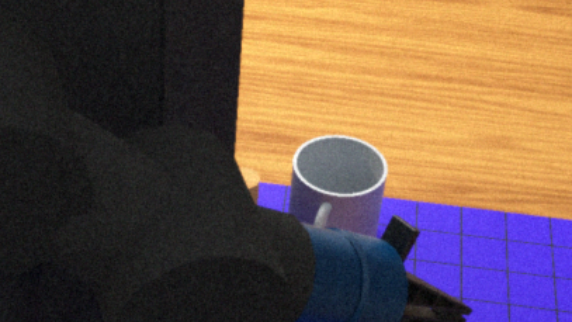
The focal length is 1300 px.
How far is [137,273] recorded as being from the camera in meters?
0.651

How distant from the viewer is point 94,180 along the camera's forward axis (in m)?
0.662

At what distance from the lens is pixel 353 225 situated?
1.217 m

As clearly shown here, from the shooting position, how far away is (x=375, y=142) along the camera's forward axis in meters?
2.873

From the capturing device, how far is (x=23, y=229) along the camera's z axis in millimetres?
654

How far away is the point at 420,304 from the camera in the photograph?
33.24 inches

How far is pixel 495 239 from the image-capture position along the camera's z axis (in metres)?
1.278

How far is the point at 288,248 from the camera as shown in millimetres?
726

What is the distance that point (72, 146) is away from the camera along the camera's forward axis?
0.636 m
